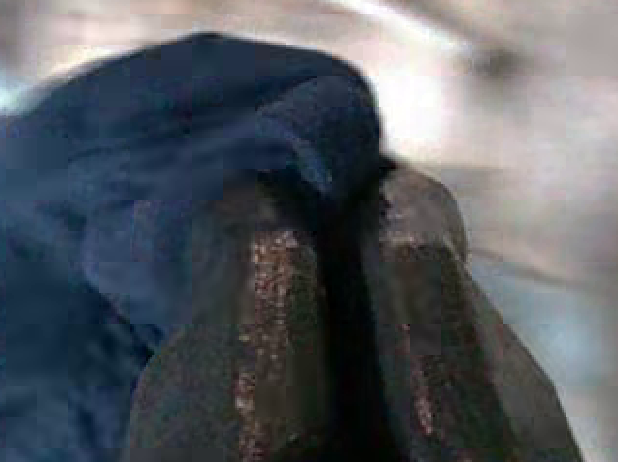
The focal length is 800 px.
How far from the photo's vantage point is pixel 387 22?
2.682 feet

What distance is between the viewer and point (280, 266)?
0.07 m

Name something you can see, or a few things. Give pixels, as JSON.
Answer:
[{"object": "navy cloth", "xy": [22, 344]}]

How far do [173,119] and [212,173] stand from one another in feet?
0.08

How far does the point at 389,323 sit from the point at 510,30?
80.4cm

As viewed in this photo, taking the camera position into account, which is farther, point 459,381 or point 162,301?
point 162,301

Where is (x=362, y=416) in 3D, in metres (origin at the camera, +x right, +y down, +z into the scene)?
(0.004, 0.015, 0.064)

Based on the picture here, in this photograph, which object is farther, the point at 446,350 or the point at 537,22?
the point at 537,22

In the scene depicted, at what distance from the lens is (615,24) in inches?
31.15

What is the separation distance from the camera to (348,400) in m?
0.07

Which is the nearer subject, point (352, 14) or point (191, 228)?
point (191, 228)

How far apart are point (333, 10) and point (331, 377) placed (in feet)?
2.80

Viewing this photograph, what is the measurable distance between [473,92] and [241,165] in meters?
0.76

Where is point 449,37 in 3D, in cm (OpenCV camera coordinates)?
(14.5, -20.0, 80.6)

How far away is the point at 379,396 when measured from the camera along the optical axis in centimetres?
6.2

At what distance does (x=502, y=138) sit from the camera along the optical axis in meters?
0.79

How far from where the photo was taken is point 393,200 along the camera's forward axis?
0.262 ft

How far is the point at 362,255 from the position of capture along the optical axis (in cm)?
7.1
